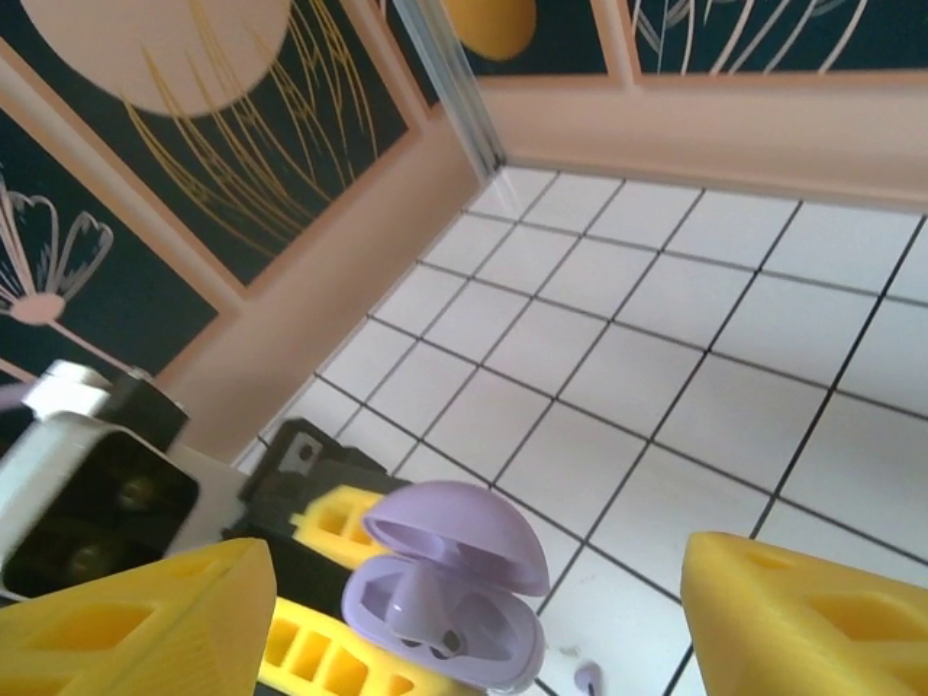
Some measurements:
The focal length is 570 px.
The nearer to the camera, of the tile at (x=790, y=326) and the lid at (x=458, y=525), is the lid.
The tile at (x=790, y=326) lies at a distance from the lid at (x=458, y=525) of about 45.6 centimetres.
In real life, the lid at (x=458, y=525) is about 4.0 centimetres long.
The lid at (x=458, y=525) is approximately 2.1 centimetres in width.
